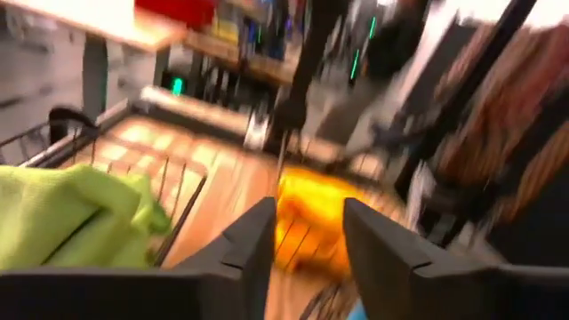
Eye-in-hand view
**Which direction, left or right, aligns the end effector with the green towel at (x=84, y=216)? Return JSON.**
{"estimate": "left"}

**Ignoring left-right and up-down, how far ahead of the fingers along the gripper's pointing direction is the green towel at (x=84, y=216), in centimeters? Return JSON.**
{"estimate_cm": 10.5}

